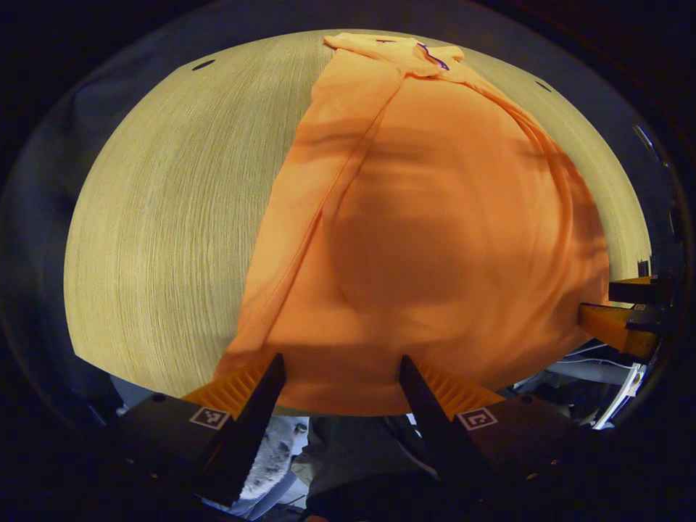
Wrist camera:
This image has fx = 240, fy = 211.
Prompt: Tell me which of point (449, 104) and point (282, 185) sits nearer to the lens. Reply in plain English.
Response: Point (282, 185) is in front.

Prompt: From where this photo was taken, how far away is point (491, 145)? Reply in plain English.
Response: Point (491, 145) sits about 17.9 centimeters away.

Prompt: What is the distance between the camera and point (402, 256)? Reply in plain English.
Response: Close to 14.9 centimeters.

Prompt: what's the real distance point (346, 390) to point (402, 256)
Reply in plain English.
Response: They're about 10.7 centimeters apart.

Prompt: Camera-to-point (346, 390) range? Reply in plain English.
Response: Maybe 12.9 centimeters.

